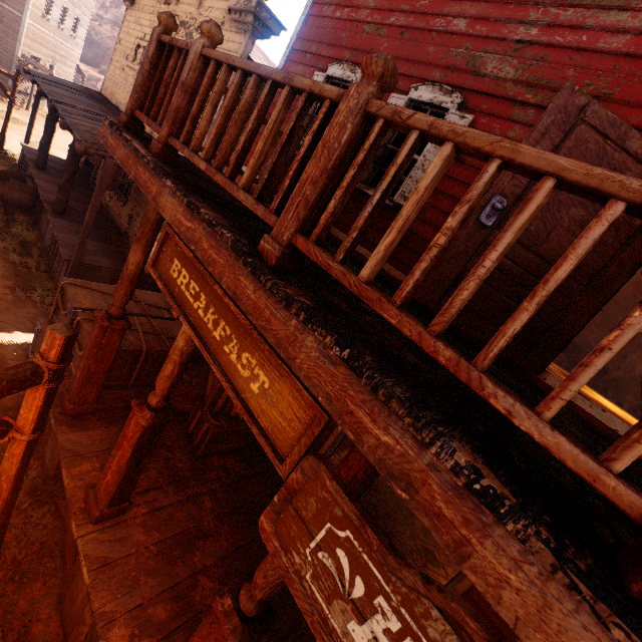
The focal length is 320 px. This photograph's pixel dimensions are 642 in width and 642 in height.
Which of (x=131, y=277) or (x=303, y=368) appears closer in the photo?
(x=303, y=368)

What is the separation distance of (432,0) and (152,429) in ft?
23.1

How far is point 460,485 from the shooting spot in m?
0.98

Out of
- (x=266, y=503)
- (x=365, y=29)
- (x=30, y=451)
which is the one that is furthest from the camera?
(x=365, y=29)

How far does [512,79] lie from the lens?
4.04 m

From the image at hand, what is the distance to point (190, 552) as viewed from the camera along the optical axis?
395 cm

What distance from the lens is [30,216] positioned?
10.5m

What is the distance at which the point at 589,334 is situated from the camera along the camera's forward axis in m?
12.5

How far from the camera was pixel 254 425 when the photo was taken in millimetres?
1596

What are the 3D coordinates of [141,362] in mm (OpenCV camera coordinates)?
(-3044, 708, 5457)

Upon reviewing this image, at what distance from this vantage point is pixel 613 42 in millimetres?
3467

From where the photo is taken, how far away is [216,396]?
5148 millimetres

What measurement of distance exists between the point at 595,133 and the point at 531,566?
11.5ft

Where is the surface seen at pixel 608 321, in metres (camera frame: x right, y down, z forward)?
(10.95, 0.02, 12.23)

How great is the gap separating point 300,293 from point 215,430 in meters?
4.17

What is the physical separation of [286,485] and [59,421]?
467 cm

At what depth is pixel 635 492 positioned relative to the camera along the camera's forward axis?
860 mm

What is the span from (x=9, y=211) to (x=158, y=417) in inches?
436

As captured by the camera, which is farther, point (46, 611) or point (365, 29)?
point (365, 29)

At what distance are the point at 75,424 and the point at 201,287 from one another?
4.03 metres

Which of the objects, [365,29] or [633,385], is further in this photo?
[633,385]

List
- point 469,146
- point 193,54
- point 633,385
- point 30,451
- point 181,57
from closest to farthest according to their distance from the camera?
point 469,146 < point 193,54 < point 181,57 < point 30,451 < point 633,385

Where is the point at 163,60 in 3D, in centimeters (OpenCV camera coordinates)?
(-148, -243, 300)
